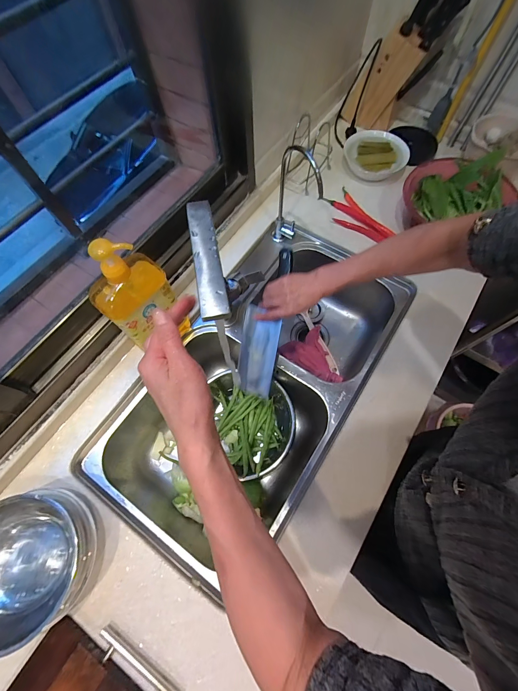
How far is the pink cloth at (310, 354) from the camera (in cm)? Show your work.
Edges: (312, 327), (337, 383)
Actual size ≈ 16.8 cm
Size in pixels = sqrt((337 - 312)^2 + (383 - 327)^2) = 61 px
Focal length ≈ 290 px
Distance from the camera = focal length * actual size / size in pixels = 290 * 16.8 / 61 = 79.9 cm
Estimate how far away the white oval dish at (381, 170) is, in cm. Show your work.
Edges: (343, 155), (410, 155)
Actual size ≈ 18.6 cm
Size in pixels = 410 - 343 = 67 px
Distance from the camera = focal length * actual size / size in pixels = 290 * 18.6 / 67 = 80.5 cm
